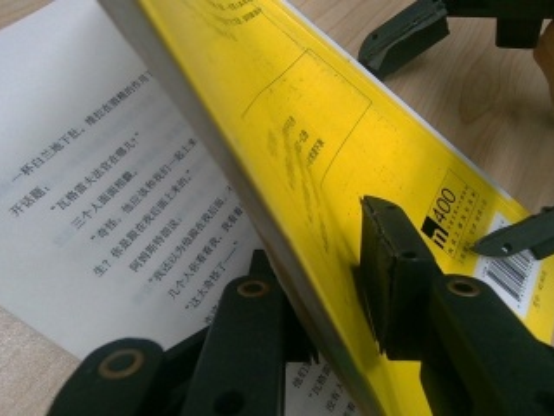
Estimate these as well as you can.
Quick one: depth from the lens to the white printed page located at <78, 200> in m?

About 0.124 m.

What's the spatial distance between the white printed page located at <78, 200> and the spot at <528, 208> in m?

Approximately 0.212 m.

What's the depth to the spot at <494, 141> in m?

Approximately 0.201 m.

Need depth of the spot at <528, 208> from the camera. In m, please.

Estimated at 0.194 m.

